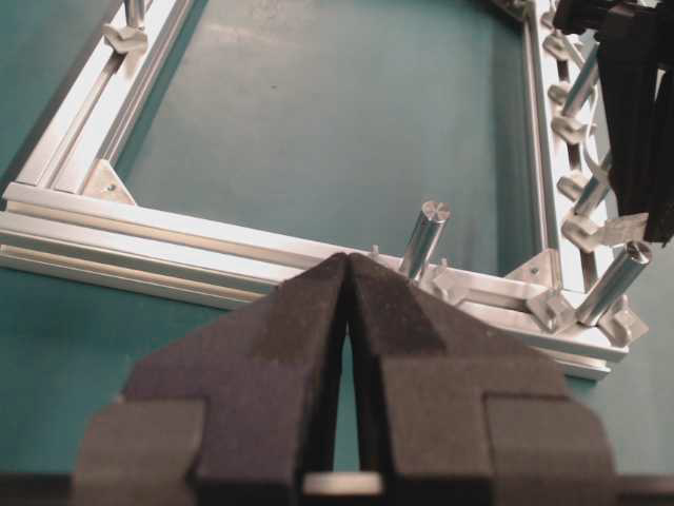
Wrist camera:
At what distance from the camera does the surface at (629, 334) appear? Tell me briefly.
That's 31.1 cm.

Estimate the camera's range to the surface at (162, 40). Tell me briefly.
The surface at (162, 40) sits about 41.6 cm away.

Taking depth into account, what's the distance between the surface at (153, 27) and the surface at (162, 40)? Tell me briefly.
~1.0 cm

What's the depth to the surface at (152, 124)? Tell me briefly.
Estimated at 39.3 cm.

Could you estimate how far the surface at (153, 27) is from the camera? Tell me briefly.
Its depth is about 40.9 cm.

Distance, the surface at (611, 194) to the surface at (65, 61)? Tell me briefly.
roughly 35.1 cm

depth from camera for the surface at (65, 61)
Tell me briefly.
Estimated at 41.8 cm.

